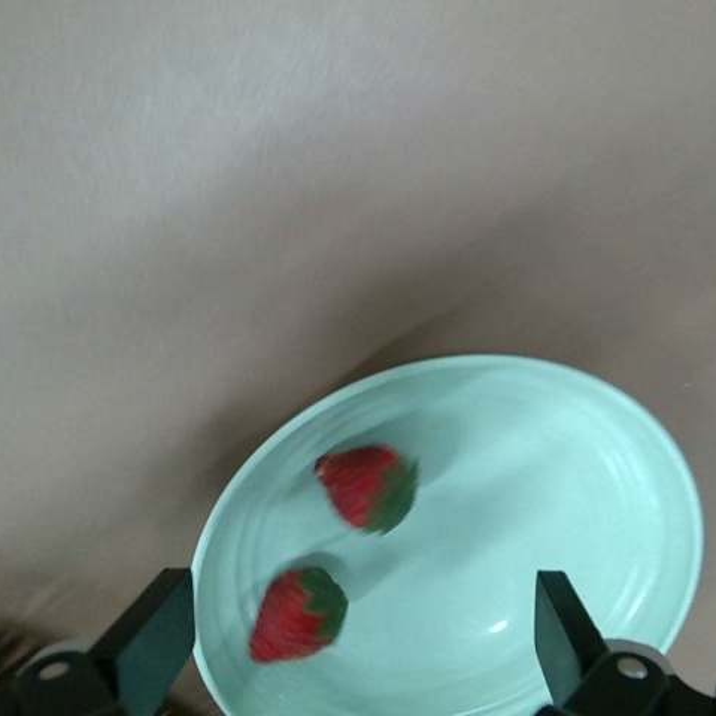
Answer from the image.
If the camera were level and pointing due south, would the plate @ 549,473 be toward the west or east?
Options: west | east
west

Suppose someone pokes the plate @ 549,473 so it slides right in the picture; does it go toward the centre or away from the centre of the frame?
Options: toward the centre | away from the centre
away from the centre

